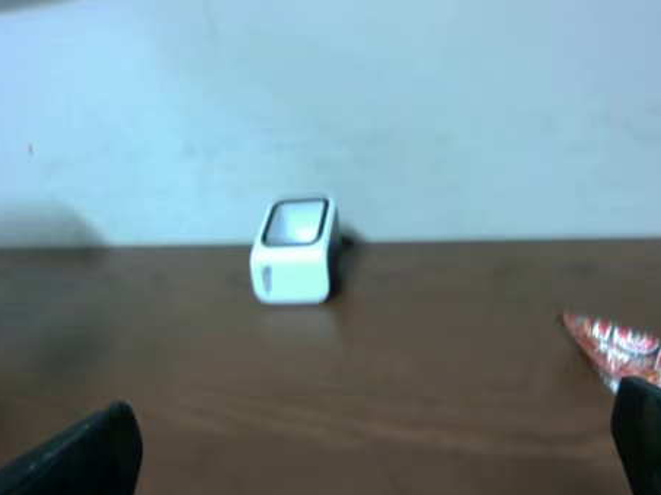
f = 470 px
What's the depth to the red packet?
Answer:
roughly 35.0 cm
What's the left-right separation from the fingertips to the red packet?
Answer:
right by 19.5 cm
